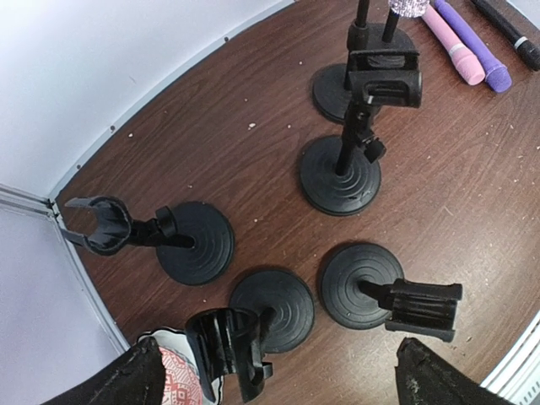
Along the approach vector, what's the offset from the TCP to the clip stand at (191, 236)?
Still 254 mm.

Determine if the clip stand at (191, 236) is positioned left of the end effector. Answer yes or no.
yes

